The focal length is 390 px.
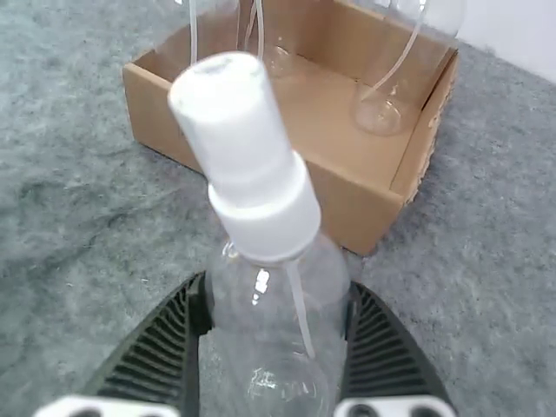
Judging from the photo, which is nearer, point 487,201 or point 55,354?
point 55,354

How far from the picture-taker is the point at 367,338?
9.9 centimetres

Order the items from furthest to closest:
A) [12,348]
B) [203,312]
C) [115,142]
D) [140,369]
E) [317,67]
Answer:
[317,67]
[115,142]
[12,348]
[203,312]
[140,369]

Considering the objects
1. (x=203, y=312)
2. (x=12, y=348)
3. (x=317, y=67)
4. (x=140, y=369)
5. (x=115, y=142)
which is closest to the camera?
(x=140, y=369)

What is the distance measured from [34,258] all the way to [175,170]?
0.296ft

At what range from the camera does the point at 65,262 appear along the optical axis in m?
0.21

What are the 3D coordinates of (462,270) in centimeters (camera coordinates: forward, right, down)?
(23.7, 10.6, 3.7)

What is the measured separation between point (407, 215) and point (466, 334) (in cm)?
7.7

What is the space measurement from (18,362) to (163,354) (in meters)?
0.13

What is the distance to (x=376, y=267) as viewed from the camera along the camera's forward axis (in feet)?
0.75

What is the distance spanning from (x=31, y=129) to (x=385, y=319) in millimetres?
256

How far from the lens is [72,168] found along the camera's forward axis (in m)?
0.24

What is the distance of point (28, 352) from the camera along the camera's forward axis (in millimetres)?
178

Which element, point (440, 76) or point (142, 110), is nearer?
point (142, 110)

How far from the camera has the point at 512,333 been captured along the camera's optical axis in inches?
8.68

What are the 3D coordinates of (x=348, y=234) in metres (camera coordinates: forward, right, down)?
(0.223, 0.036, 0.014)

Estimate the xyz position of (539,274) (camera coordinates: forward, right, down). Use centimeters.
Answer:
(24.5, 15.8, 4.1)

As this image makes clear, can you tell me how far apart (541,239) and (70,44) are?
1.233 ft

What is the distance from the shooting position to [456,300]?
0.737 feet

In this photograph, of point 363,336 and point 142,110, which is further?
point 142,110

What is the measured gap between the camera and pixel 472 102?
0.35m

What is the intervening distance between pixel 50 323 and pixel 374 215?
16.7 cm

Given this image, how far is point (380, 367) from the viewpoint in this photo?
89mm
